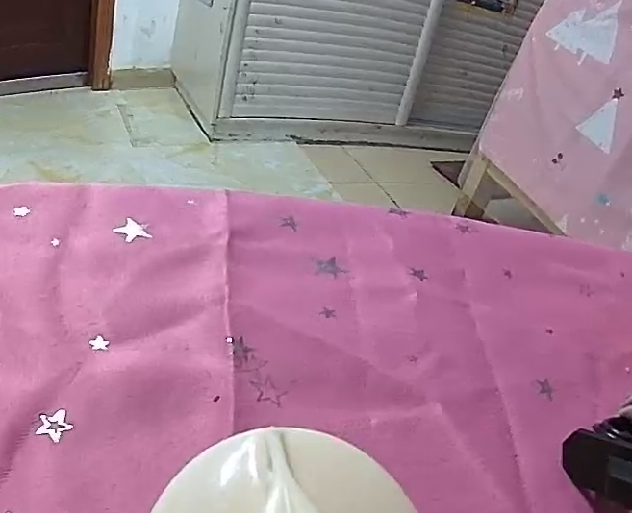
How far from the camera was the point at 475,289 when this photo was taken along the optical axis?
0.242m

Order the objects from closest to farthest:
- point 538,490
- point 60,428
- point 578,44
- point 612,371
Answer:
point 60,428, point 538,490, point 612,371, point 578,44

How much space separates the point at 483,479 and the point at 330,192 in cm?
177.5

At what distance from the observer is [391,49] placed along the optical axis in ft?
6.883

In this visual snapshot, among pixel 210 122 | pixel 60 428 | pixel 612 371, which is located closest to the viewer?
pixel 60 428

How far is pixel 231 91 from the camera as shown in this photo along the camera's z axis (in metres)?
1.971

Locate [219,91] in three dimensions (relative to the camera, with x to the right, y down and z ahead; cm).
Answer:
(-31.5, -57.6, 196.0)

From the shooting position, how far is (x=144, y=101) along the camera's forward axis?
226.2 cm

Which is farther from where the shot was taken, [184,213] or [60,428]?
[184,213]

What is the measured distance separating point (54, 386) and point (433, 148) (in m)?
2.412

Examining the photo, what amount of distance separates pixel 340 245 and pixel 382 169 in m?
1.941

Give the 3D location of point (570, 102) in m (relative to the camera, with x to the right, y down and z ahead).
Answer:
(0.695, -0.464, 1.509)

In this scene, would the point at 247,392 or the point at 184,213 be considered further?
the point at 184,213

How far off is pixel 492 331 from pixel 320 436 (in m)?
0.133

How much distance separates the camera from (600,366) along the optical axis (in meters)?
0.224

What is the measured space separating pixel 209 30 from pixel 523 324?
6.487 feet

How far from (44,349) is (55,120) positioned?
2.113 meters

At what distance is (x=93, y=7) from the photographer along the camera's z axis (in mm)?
2145

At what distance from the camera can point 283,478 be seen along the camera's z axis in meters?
0.091

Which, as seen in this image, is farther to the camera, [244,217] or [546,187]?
[546,187]

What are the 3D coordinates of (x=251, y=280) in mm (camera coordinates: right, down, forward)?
(-23, 8, 210)

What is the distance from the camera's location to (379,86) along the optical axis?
7.180ft

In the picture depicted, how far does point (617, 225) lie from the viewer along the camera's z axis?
139.7 centimetres
